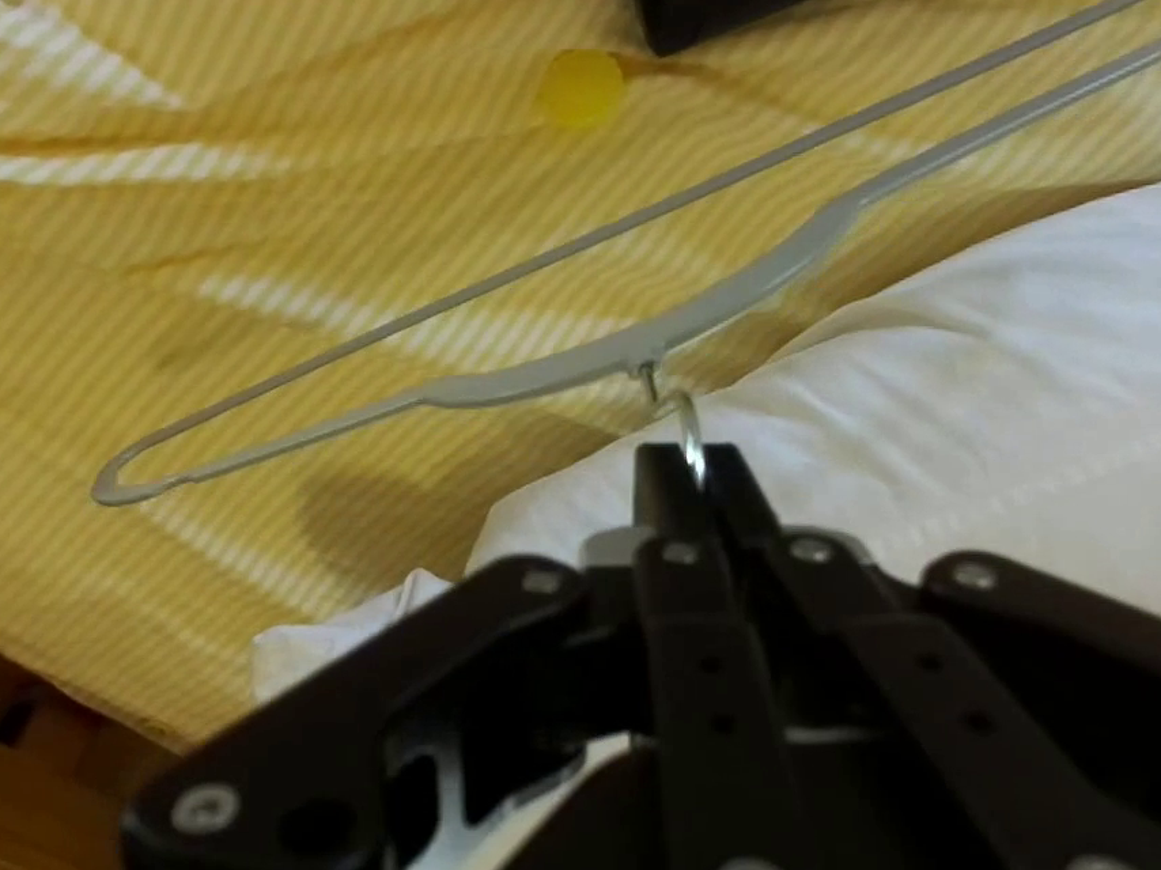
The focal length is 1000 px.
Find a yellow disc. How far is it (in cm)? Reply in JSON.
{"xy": [585, 78], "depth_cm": 38.6}
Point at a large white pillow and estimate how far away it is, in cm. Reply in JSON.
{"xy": [1086, 408], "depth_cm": 33.1}
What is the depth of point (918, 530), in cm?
33.3
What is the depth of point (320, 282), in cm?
42.4
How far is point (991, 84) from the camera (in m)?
0.399
